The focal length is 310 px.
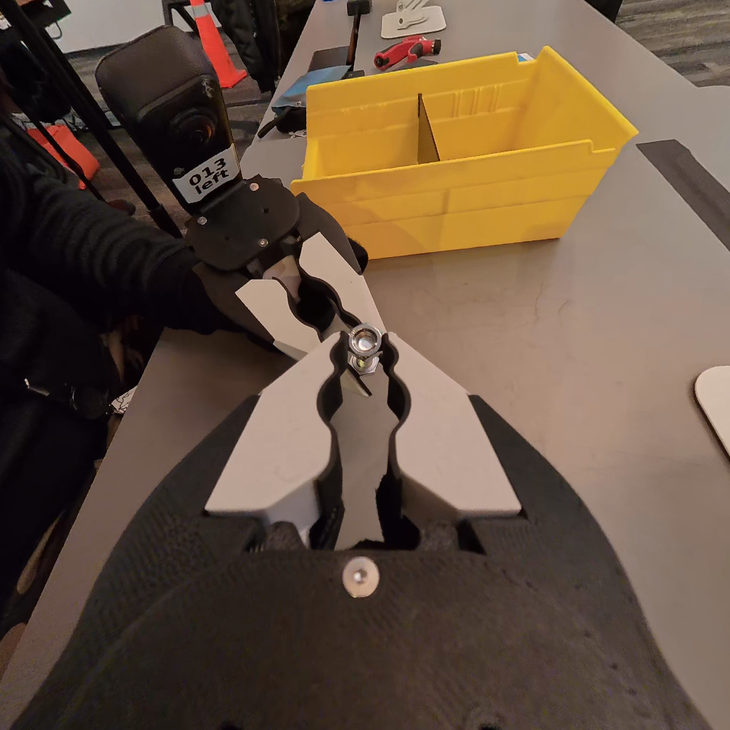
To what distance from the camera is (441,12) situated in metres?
0.854

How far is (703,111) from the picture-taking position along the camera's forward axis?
16.91 inches

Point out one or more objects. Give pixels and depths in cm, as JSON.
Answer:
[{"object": "worktop", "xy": [513, 316], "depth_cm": 28.9}]

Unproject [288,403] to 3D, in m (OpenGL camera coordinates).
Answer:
(-0.022, -0.011, -0.090)

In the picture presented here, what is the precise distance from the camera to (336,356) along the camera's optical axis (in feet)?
0.386

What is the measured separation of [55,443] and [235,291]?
197 mm

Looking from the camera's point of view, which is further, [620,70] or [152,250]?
[620,70]

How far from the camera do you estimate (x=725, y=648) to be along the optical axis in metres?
0.162

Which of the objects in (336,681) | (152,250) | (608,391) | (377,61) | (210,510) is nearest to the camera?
(336,681)

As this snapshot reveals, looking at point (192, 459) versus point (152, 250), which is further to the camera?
point (152, 250)

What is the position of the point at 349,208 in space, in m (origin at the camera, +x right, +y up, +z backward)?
(-0.015, 0.146, -0.287)

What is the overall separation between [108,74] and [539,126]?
429 millimetres

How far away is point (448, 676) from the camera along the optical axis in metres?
0.040

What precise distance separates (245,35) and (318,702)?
2.129 meters

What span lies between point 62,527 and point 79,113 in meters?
0.662

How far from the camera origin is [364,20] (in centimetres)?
92.5

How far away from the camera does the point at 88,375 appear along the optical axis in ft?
0.930

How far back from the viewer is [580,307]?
28.5cm
